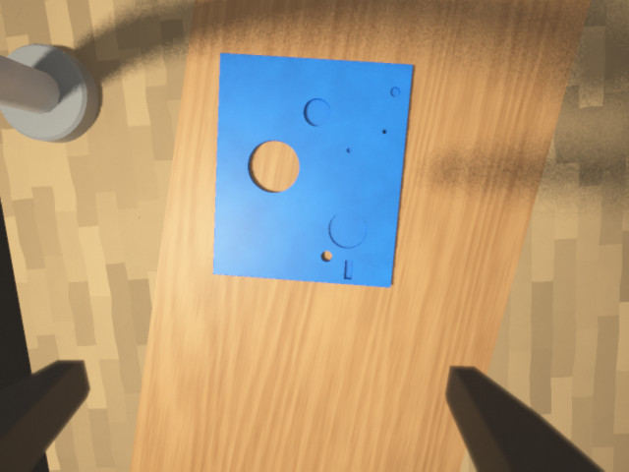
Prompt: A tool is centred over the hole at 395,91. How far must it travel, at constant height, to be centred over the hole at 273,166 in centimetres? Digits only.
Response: 14

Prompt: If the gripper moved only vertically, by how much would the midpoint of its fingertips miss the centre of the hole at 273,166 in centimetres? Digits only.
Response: 7

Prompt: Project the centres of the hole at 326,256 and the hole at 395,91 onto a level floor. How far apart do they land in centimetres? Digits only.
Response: 17

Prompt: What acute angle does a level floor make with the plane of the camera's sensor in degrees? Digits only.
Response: 8

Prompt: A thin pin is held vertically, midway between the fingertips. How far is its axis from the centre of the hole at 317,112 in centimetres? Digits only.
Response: 12

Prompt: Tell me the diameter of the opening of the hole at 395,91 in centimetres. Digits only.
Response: 1

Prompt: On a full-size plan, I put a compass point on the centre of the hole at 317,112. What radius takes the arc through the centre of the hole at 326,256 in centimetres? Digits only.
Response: 14

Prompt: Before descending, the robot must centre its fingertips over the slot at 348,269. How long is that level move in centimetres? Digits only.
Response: 5

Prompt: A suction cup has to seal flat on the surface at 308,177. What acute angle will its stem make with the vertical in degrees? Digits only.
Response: 0

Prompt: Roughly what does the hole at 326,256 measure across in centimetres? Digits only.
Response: 1

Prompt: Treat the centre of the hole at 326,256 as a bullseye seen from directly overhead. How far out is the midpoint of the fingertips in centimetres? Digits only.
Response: 3

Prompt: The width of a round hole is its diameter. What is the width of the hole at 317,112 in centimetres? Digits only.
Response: 3

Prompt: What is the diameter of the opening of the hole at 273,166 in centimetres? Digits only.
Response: 5

